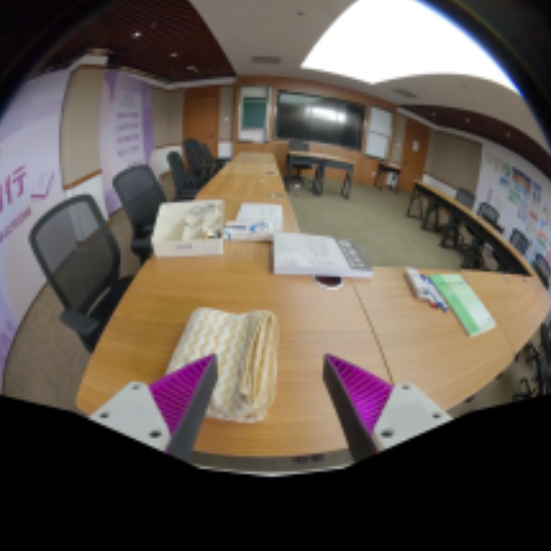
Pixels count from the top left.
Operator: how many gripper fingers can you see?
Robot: two
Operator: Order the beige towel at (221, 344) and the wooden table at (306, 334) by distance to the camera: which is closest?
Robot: the beige towel
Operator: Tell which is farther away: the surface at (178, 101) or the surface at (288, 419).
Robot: the surface at (178, 101)
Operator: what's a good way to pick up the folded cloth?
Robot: pinch the layers together so it stays folded
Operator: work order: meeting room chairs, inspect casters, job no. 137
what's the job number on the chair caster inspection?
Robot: the job number is 137.
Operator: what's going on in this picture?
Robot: a two-fingered gripper is reaching over a wooden table in a meeting room, with a folded zigzag cloth, a white box, a thick book and some other items on it.
